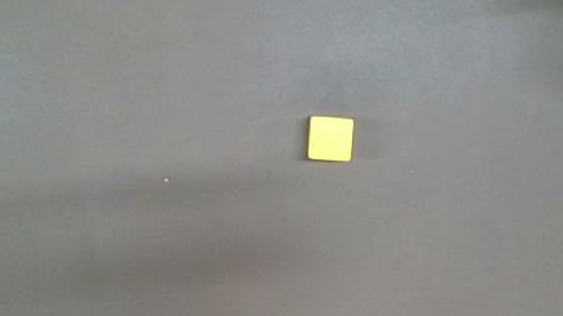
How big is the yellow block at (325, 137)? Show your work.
Real size ≈ 5.3 cm
Edge pixels: (305, 137), (352, 139)
Size in the image = sqrt((352 - 305)^2 + (139 - 137)^2) = 47 px
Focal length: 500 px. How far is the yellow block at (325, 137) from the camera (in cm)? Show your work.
Depth = focal length * real size / size in the image = 500 * 5.3 / 47 = 56.4 cm
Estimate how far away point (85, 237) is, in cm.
64.7
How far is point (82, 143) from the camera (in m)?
0.62
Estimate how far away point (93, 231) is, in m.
0.65
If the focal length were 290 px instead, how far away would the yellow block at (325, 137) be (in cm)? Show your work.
Depth = focal length * real size / size in the image = 290 * 5.3 / 47 = 32.7 cm
